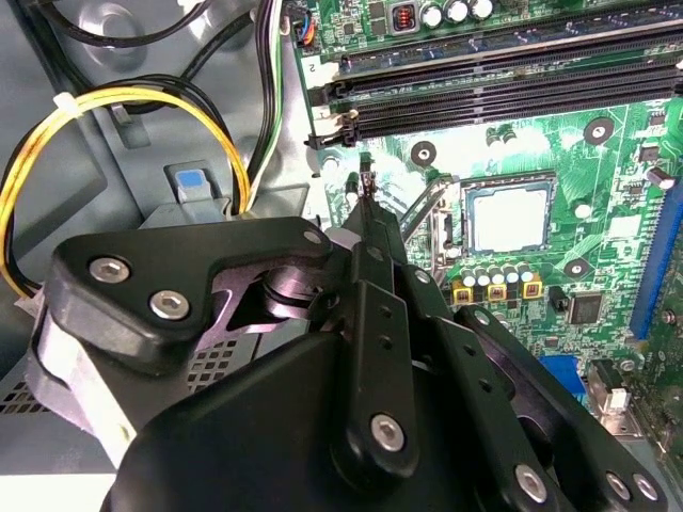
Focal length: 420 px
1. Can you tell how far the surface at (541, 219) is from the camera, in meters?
0.203 meters
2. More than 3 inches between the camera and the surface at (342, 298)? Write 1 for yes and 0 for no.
1
